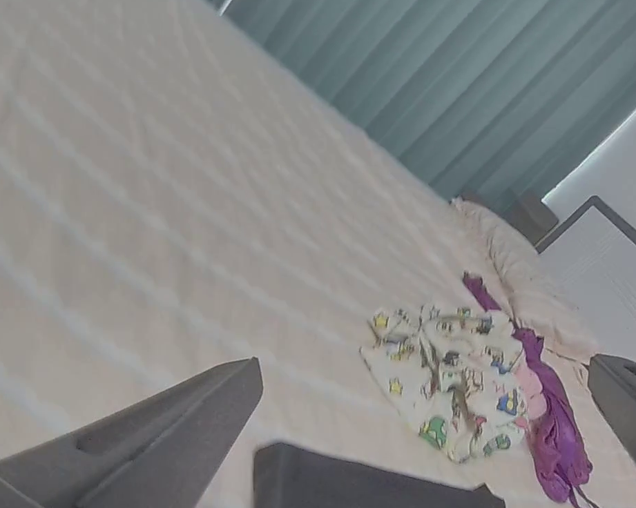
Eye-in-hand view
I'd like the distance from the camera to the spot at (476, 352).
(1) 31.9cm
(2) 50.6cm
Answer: 2
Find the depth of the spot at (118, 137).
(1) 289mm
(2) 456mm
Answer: 2
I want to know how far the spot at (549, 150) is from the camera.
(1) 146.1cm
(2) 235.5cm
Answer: 1
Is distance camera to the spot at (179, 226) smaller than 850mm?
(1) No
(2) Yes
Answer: 2
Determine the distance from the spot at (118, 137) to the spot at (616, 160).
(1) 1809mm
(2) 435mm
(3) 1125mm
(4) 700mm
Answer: 1
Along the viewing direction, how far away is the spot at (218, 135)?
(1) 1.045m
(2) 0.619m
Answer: 2
